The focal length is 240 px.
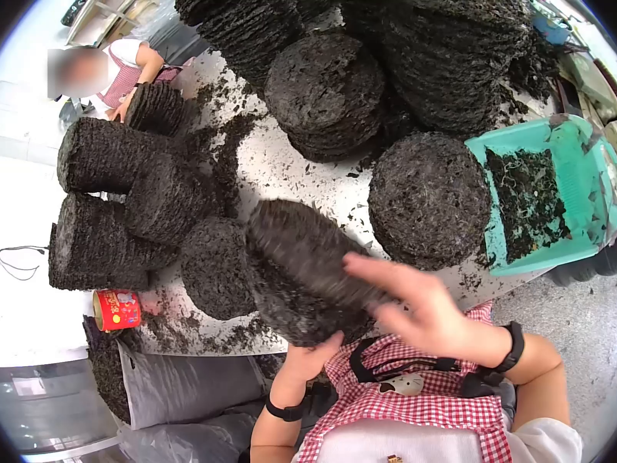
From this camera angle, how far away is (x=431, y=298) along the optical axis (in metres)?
0.186

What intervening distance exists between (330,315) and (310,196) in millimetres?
272

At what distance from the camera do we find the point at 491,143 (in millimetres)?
328

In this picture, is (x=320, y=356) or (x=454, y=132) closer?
(x=320, y=356)

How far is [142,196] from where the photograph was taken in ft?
1.418

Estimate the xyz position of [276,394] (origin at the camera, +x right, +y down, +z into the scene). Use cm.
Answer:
(-4.7, 23.6, 28.2)

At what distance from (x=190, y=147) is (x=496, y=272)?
2.728 feet

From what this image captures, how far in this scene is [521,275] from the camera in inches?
11.68

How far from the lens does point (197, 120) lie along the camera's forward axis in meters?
0.654

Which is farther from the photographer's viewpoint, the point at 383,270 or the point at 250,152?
the point at 250,152

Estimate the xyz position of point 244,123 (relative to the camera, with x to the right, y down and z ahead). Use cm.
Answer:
(-16.8, -28.6, 56.1)

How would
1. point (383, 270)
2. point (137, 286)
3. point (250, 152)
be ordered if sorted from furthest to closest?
point (137, 286) → point (250, 152) → point (383, 270)

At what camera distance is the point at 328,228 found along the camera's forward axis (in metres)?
0.336

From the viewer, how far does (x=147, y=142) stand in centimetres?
51.5

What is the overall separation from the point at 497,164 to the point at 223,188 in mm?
601

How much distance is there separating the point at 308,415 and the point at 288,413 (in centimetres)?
5.6

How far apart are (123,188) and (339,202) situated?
55.4cm

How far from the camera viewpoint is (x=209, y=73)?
66.9 centimetres

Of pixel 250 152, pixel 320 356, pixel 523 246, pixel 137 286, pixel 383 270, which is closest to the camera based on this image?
pixel 383 270

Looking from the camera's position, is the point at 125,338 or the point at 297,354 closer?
the point at 297,354

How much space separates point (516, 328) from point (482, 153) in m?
0.307

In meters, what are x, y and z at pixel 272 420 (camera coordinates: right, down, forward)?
(-0.057, 0.294, 0.279)

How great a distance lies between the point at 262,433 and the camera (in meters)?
0.273
